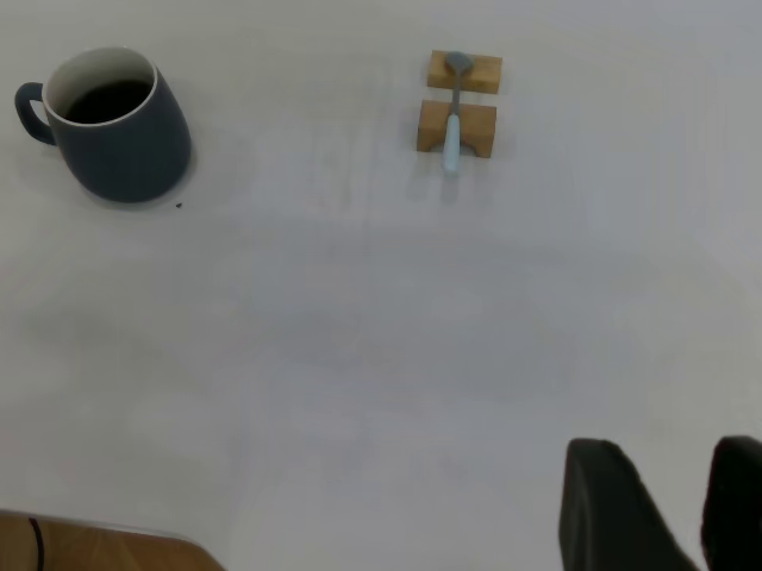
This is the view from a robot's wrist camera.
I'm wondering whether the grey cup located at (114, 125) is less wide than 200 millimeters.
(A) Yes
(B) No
(A) Yes
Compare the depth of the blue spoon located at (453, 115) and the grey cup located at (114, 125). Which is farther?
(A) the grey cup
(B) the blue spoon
(B) the blue spoon
